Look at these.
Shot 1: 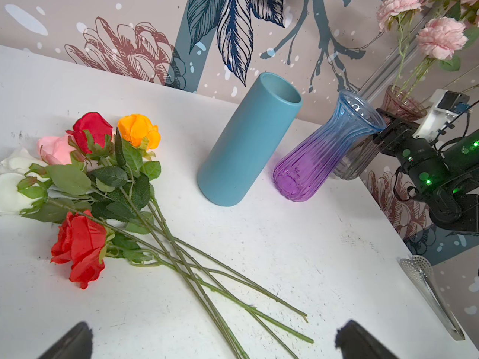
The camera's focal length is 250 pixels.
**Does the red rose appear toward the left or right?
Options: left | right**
left

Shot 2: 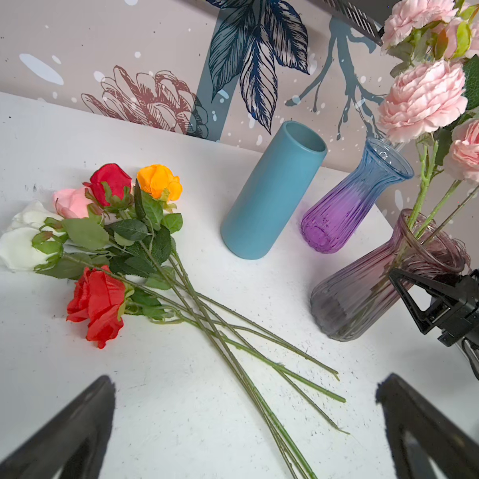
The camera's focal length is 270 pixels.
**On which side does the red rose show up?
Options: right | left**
left

